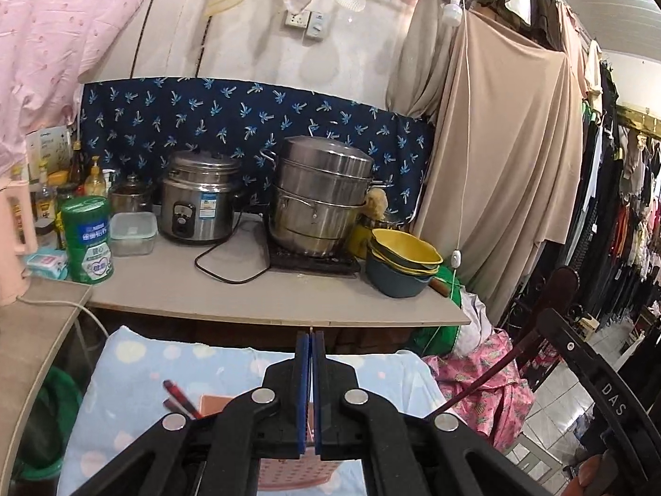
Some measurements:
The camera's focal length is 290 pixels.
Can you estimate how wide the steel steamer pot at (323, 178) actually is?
265 mm

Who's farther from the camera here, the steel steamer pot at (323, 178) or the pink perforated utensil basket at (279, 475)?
The steel steamer pot

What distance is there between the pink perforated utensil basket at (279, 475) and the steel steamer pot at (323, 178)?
653 mm

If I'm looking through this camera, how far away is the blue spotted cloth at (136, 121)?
835 mm

